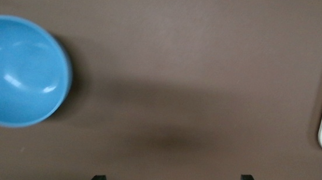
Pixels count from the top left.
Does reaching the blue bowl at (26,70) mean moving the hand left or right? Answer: left
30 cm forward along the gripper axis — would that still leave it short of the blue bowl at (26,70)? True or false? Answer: false
